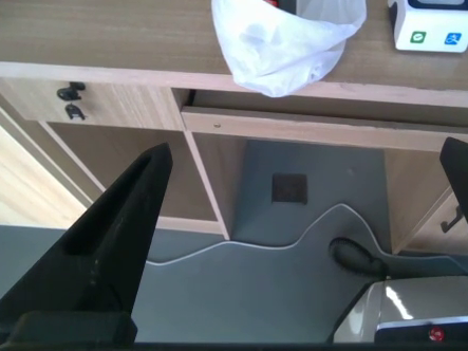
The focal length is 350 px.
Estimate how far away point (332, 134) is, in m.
0.566
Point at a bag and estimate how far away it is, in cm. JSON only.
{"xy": [283, 48], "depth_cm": 39.4}
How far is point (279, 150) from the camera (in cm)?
124.2
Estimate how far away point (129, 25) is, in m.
0.521
